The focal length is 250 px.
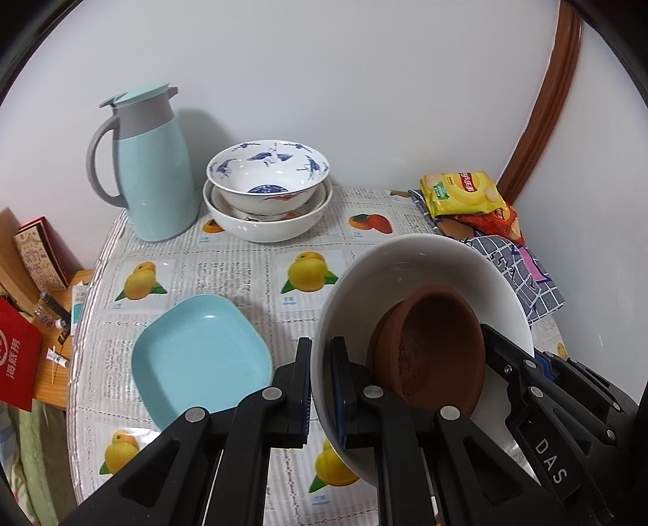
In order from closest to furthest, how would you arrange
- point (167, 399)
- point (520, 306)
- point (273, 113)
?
point (520, 306)
point (167, 399)
point (273, 113)

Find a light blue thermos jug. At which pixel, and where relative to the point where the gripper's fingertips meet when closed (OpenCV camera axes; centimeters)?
(154, 169), offset (-22.2, -18.5, 12.4)

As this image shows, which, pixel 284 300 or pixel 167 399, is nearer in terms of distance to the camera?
pixel 167 399

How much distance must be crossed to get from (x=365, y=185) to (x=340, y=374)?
508 mm

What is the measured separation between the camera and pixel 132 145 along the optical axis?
0.212 meters

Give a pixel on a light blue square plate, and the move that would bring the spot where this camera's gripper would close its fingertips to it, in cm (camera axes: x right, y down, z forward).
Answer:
(202, 355), offset (-12.8, 4.6, 11.3)

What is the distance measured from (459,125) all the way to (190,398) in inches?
27.21

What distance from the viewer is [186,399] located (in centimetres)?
21.3

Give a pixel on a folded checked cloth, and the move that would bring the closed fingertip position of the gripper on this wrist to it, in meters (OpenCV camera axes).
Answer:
(523, 279), offset (0.414, -0.040, 0.254)

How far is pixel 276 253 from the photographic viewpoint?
0.356m

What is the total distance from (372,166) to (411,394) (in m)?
0.484

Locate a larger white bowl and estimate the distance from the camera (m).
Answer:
(267,226), 0.300 m

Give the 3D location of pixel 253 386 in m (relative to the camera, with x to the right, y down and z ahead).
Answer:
(-0.068, 0.107, 0.233)

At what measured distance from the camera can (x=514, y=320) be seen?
10.9 centimetres

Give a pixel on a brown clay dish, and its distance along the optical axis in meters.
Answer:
(438, 348), 0.123 meters

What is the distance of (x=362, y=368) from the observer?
0.092 m

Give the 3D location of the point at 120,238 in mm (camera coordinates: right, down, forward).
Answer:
(-348, -76, 329)

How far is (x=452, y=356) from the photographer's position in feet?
0.387

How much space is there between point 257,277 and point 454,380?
0.892ft

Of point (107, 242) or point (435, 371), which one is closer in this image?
point (435, 371)

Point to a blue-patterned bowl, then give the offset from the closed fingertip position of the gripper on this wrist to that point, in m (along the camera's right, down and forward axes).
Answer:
(267, 172), offset (-0.093, -0.225, 0.271)

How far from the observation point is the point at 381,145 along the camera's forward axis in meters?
0.447

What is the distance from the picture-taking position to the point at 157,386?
0.687 ft
